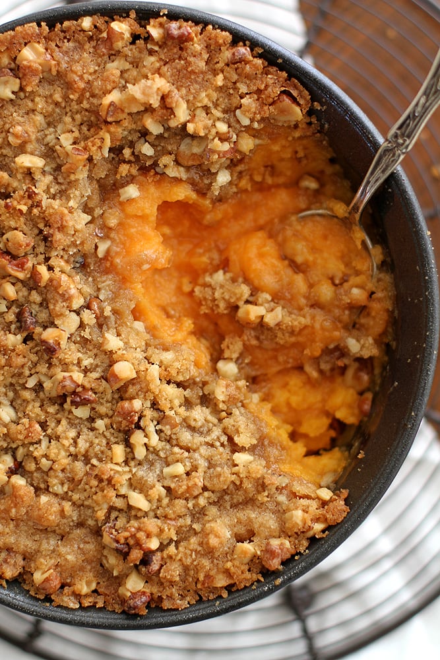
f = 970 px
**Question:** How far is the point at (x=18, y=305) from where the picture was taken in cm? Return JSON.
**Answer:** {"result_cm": 36.1}

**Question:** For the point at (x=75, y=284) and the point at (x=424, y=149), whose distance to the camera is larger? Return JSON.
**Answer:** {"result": "point at (x=424, y=149)"}

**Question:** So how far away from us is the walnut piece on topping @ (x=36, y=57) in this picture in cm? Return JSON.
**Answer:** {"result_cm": 35.2}

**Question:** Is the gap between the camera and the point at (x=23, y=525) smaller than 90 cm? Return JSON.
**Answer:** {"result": true}

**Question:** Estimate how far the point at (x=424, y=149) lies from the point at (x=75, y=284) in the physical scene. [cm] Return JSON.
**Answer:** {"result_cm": 21.1}

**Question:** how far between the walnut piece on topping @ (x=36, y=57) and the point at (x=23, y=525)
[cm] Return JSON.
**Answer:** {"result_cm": 17.4}

